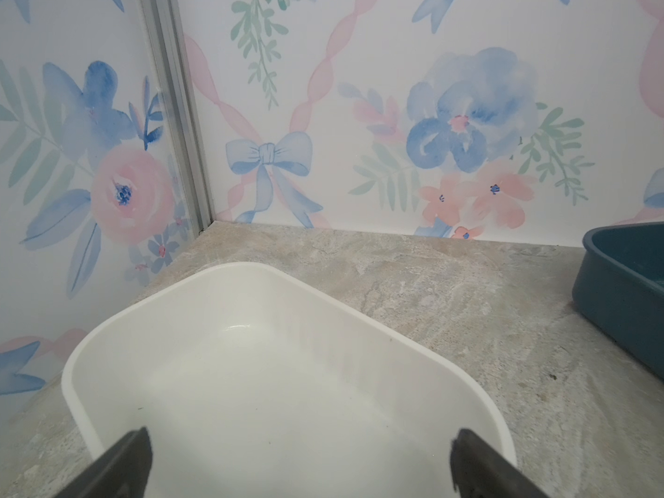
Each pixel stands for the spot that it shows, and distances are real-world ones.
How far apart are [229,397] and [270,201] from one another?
342 mm

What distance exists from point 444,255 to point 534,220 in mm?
151

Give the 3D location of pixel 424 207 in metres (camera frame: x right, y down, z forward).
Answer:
(0.136, -0.057, 0.492)

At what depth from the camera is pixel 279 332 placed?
0.298m

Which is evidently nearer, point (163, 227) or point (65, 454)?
point (65, 454)

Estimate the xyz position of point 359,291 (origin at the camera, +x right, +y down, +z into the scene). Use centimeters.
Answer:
(3.0, 4.6, 35.8)

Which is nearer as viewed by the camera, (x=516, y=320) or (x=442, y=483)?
(x=442, y=483)

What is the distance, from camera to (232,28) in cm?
42.7

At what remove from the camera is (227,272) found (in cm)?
28.1

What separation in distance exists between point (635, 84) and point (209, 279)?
20.02 inches

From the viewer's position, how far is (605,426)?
8.94 inches

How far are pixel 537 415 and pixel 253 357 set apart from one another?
8.71 inches

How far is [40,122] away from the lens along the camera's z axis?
0.914 ft

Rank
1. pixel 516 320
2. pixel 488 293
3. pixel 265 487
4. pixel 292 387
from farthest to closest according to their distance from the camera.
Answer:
pixel 488 293, pixel 516 320, pixel 292 387, pixel 265 487

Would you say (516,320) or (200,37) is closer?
(516,320)

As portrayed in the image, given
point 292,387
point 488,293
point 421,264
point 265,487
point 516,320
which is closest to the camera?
point 265,487

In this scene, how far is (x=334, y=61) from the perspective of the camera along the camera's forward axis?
429mm

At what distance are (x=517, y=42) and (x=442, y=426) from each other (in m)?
0.408

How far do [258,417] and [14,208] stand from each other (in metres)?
0.280

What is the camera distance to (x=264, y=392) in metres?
0.244

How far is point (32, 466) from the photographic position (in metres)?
0.187

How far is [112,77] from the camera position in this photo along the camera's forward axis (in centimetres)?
35.7

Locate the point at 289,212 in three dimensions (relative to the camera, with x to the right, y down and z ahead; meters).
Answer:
(-0.074, -0.056, 0.530)
